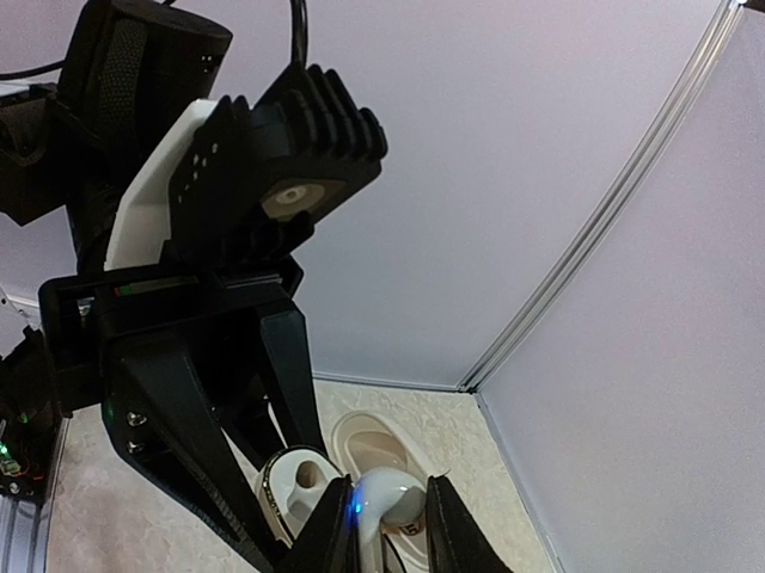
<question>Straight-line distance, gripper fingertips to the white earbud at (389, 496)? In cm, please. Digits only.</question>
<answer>0.6</answer>
